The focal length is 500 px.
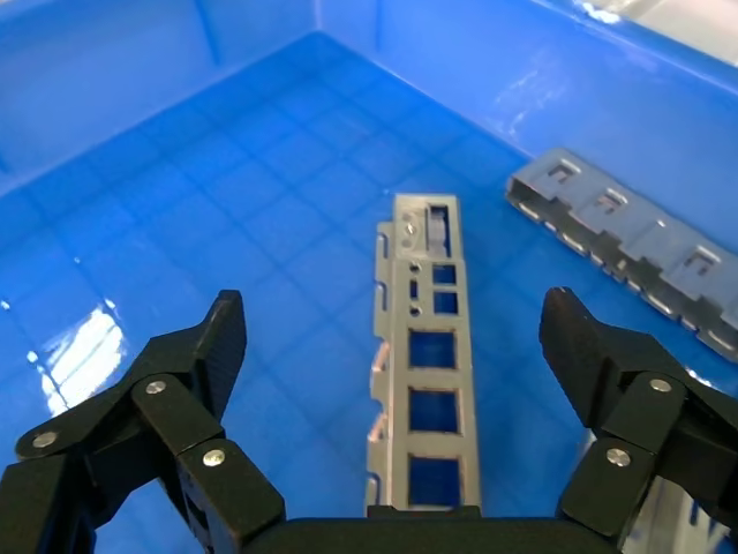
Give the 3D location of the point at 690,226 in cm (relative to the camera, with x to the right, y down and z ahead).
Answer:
(13.0, -2.0, 20.4)

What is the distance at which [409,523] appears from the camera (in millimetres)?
74

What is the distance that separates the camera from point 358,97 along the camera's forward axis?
0.278 metres

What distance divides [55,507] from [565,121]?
0.736 ft

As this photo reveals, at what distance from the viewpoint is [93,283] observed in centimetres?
21.6

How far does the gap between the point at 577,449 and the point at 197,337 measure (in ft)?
0.421

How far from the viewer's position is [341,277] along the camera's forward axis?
0.698 ft

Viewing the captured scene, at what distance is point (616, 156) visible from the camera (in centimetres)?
21.3

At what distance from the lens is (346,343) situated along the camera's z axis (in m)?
0.195

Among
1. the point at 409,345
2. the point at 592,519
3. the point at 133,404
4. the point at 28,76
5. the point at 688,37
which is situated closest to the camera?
the point at 592,519

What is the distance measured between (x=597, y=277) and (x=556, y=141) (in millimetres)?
68

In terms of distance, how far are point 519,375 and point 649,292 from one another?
0.205ft

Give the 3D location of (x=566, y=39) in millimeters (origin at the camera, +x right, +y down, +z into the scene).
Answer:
(80, -96, 204)

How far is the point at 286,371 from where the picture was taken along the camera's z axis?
19.0cm

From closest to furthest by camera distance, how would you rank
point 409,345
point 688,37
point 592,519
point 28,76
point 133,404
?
point 592,519
point 133,404
point 409,345
point 28,76
point 688,37

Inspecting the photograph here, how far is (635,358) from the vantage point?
0.397 ft

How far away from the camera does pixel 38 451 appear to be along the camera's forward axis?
9.1cm

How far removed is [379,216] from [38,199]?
16.9 centimetres

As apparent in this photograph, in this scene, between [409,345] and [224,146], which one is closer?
[409,345]

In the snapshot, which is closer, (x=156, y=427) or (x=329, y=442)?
(x=156, y=427)

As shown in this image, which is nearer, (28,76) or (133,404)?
(133,404)

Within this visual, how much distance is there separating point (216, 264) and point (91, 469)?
0.131 metres

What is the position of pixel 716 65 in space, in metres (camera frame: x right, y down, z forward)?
(0.121, -0.074, 0.175)
